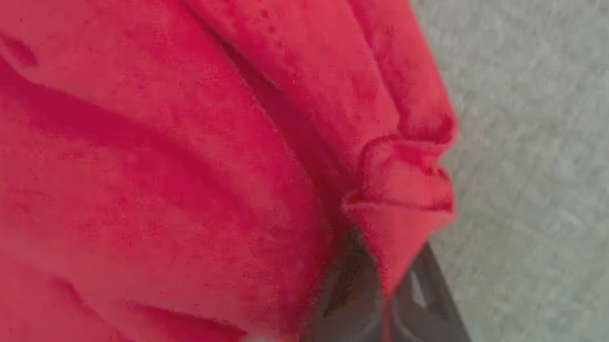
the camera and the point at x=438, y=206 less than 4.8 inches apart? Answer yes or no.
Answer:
Yes.
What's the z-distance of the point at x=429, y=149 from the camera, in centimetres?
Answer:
Somewhere near 9.2 centimetres.
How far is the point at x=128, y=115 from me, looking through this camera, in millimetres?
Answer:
Around 96 millimetres.
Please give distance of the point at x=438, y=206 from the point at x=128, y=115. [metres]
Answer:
Approximately 0.055 metres.
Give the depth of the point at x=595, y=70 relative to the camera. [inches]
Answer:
Around 3.6 inches.
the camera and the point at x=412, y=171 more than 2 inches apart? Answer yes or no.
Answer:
Yes.
